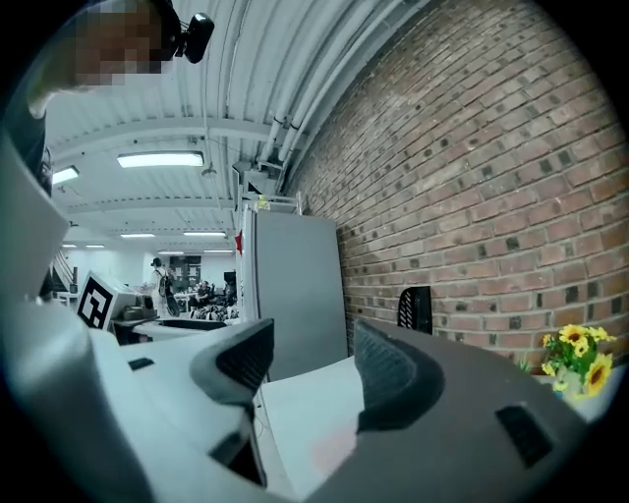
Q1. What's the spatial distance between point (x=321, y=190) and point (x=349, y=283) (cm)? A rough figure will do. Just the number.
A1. 80

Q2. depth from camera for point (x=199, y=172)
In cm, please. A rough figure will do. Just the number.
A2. 193

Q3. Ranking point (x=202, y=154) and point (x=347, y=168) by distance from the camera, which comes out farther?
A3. point (x=202, y=154)

